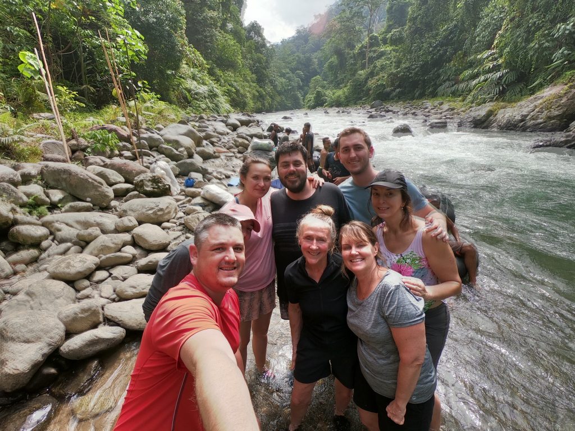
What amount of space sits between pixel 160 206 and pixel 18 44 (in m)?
8.33

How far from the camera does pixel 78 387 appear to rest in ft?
7.89

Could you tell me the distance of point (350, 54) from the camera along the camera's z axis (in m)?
40.3

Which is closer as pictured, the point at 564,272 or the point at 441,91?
the point at 564,272

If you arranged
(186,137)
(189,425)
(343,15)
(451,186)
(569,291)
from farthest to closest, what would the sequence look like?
(343,15) → (186,137) → (451,186) → (569,291) → (189,425)

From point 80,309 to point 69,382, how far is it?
2.16ft

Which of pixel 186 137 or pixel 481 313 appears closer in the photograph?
pixel 481 313

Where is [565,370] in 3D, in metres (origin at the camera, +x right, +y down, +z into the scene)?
(2.71, 1.51, 2.61)

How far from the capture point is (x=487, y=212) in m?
5.85

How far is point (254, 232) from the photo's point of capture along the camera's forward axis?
84.0 inches

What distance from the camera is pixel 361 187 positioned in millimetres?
2461

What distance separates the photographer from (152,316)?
4.03 feet

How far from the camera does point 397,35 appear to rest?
32.8 metres

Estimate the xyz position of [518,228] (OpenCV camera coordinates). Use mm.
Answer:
(4436, 243, 5156)

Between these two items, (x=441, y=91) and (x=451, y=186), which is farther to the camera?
(x=441, y=91)

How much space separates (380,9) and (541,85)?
2572 inches

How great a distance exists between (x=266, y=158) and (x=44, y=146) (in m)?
6.14

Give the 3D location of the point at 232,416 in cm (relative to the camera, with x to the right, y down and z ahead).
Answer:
(-19, 68, 91)

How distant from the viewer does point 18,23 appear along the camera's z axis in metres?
8.05

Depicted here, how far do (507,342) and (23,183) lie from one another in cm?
758

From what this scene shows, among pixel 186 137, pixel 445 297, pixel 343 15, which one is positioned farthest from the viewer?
pixel 343 15

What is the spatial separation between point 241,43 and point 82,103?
2787 centimetres

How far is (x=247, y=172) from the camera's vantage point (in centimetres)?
215
